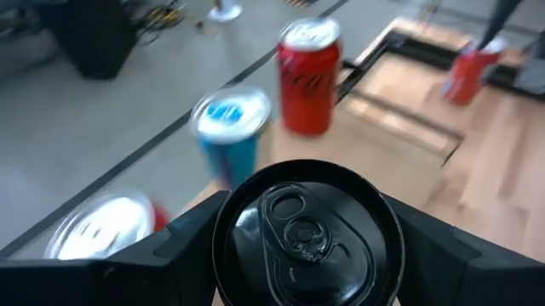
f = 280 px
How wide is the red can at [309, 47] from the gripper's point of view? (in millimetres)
56

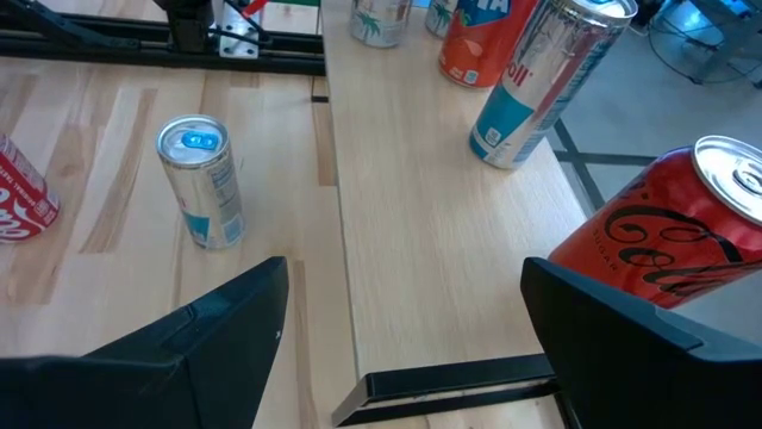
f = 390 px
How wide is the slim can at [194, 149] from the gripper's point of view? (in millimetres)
48

